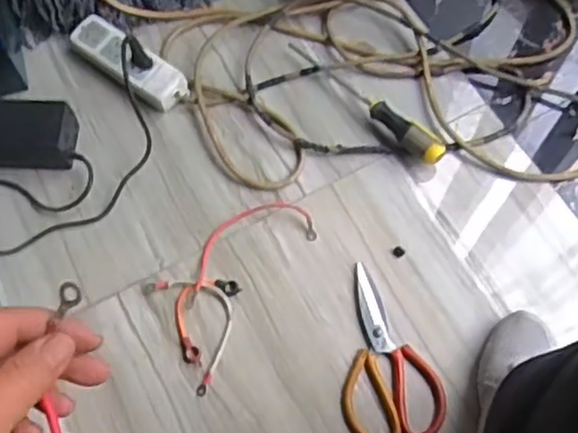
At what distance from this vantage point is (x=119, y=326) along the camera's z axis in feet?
2.649

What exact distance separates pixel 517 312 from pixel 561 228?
5.00 inches

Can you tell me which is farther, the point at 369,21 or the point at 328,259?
the point at 369,21

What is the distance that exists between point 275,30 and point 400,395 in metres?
0.518

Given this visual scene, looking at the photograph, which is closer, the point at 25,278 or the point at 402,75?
the point at 25,278

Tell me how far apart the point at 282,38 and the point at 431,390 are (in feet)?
1.669

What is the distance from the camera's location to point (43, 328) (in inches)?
12.62

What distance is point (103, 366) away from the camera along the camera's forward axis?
13.55 inches

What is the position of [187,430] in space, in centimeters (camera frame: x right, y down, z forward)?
(-11.2, 23.5, 75.1)

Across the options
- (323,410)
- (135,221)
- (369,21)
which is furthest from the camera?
(369,21)

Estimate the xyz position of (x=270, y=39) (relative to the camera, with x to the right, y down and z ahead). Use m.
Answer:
(-0.026, -0.244, 0.964)

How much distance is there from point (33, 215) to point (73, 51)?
25.1 cm

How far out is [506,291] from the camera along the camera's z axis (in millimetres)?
839

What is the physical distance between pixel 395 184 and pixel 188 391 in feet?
1.176

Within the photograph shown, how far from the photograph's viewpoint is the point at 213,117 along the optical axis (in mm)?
914

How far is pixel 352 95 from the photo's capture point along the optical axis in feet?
3.013

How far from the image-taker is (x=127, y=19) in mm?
971

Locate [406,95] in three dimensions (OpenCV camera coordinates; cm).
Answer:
(15.6, -16.2, 93.2)

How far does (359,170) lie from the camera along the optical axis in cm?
88.6

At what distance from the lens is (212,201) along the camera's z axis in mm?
870

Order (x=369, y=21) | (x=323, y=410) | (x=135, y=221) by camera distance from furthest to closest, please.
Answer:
1. (x=369, y=21)
2. (x=135, y=221)
3. (x=323, y=410)

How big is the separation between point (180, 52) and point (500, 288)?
531mm
